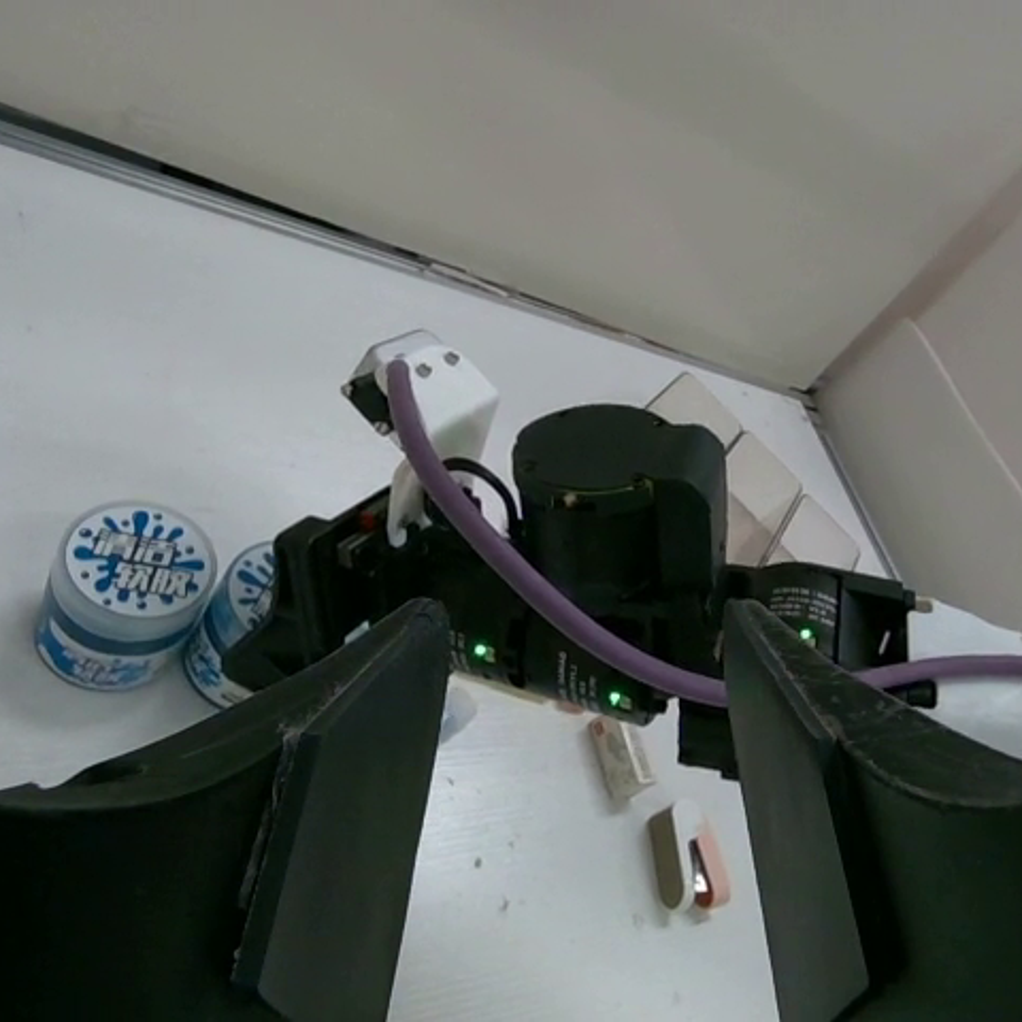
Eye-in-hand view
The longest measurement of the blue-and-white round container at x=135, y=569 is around 0.090 m.
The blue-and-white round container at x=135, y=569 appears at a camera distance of 0.364 m.
